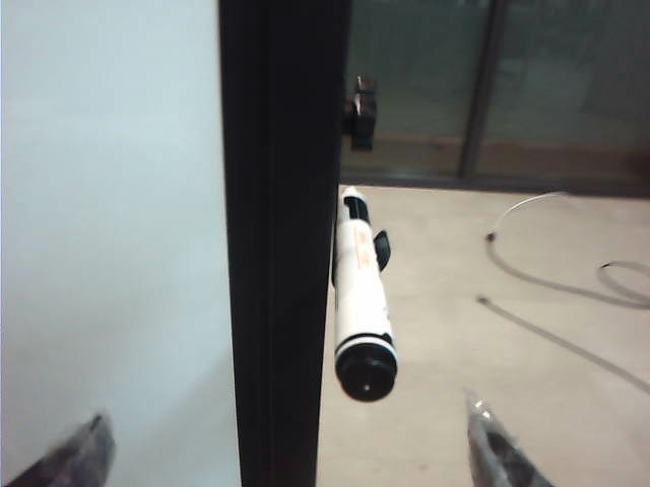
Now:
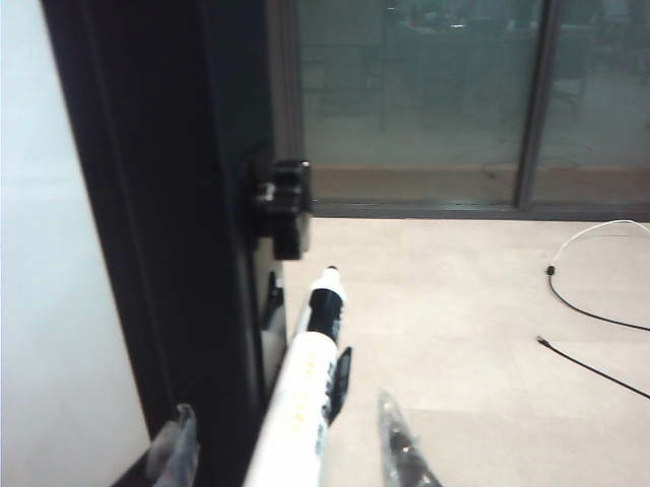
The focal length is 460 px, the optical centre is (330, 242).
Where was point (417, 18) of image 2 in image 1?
out of view
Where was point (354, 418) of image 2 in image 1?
hidden
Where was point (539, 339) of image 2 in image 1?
[480, 297]
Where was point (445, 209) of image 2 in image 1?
[396, 179]
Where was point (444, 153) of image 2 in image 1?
[396, 124]
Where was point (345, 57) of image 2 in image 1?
hidden
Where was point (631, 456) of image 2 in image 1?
[556, 396]
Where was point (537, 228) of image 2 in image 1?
[480, 199]
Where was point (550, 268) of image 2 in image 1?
[491, 235]
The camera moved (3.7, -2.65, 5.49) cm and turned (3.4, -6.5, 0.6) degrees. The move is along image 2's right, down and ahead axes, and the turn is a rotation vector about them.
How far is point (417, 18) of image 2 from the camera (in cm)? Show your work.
Match in image 1: out of view, so can't triangulate
Estimated depth ~ 190.2 cm
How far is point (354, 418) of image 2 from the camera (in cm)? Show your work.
Match in image 1: hidden, so can't triangulate
Estimated depth ~ 117.7 cm
